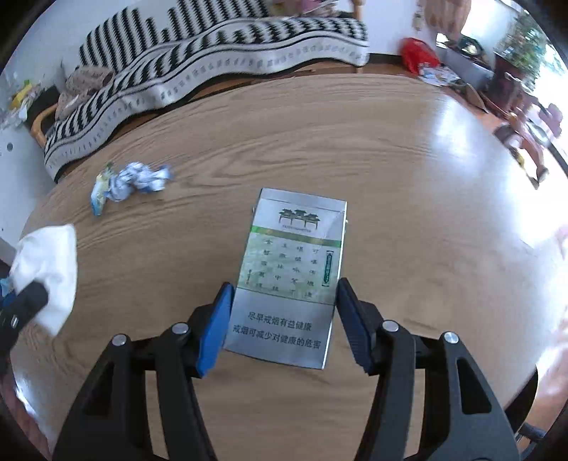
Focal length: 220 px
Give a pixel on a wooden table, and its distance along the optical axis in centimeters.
<391, 177>, 20 centimeters
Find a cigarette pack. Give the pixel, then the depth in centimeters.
<293, 277>, 12 centimeters
